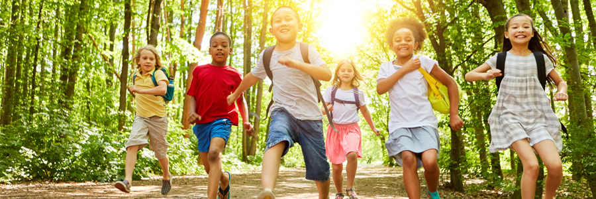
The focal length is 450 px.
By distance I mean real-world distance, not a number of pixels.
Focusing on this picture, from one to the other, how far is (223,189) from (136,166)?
5.74 m

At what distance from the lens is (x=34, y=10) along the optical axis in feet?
60.2

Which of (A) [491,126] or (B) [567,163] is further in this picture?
(B) [567,163]

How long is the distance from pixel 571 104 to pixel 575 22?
3.99ft

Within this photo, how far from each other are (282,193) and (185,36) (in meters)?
15.4

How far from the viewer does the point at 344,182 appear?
12641mm

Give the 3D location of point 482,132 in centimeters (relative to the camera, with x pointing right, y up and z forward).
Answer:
(343, -61, 840)

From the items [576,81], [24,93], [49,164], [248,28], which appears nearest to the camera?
[576,81]

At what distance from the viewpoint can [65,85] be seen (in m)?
13.6

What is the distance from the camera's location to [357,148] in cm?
674

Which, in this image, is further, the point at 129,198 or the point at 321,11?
the point at 321,11

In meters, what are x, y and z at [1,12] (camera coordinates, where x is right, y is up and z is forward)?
(-8.88, 2.59, 13.52)

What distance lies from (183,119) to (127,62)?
13.3 feet

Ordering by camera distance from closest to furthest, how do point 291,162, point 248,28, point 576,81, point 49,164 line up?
point 576,81 < point 49,164 < point 248,28 < point 291,162

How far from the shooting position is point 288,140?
12.4 ft

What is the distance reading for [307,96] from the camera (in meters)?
4.19

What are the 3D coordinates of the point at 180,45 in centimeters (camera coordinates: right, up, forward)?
(-380, 175, 1459)

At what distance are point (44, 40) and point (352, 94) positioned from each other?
12507 mm

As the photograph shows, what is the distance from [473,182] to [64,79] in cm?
1241

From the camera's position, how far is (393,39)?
4.88m

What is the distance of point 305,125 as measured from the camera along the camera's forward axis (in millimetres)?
4070

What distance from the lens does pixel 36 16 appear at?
58.0 feet

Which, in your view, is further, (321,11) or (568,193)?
(321,11)
